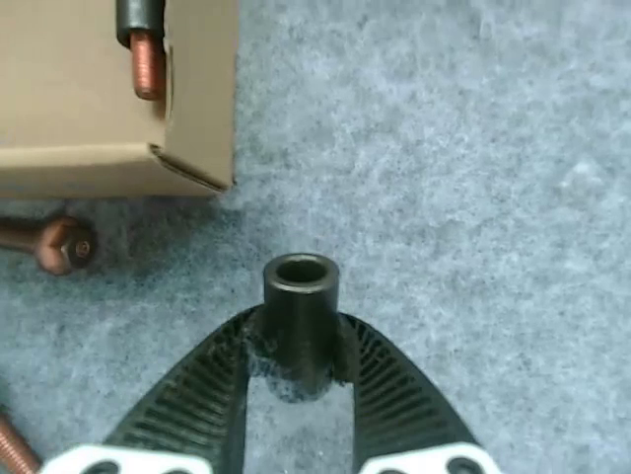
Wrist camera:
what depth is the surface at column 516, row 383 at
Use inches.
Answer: ~5.4 in
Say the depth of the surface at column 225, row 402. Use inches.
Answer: ~3.5 in
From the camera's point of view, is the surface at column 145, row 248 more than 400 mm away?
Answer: no
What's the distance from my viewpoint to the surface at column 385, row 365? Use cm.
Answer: ~10.1 cm
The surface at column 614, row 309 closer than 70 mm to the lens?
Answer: no
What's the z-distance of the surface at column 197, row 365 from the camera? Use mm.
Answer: ~96 mm
